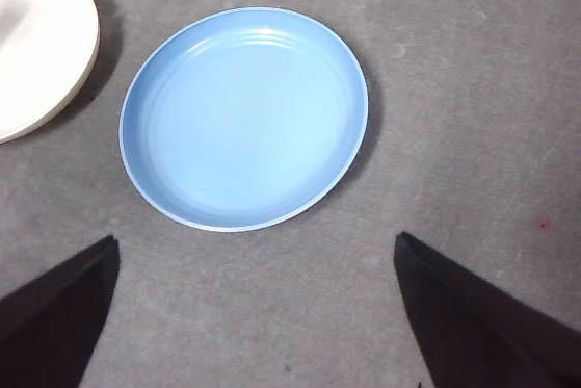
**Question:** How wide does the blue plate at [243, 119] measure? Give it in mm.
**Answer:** 197 millimetres, roughly.

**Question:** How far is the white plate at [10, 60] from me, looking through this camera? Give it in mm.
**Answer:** The camera is 453 millimetres from the white plate at [10, 60].

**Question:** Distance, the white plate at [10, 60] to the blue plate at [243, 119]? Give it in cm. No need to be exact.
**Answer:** 24 centimetres or so.

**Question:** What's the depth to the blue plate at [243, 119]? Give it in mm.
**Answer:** The depth is 388 millimetres.

